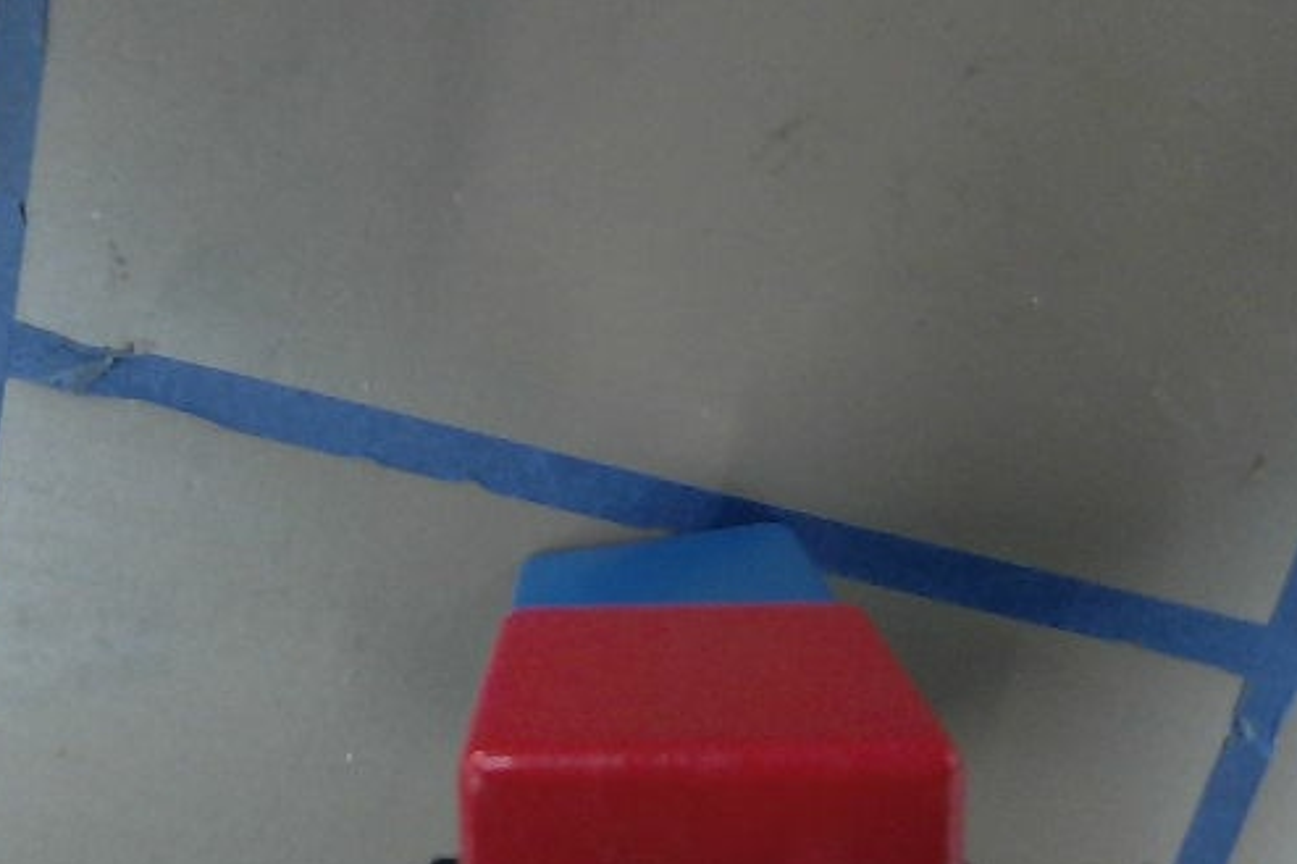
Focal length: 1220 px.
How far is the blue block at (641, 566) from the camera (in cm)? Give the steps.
Real size ~ 5.0 cm
Endpoints: (523, 569), (811, 564)
Size in pixels = sqrt((811 - 523)**2 + (569 - 564)**2) = 288 px
Depth = focal length * real size / size in pixels = 1220 * 5.0 / 288 = 21.2 cm
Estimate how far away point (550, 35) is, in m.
0.197
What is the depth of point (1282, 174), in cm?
20.2
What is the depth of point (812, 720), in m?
0.127
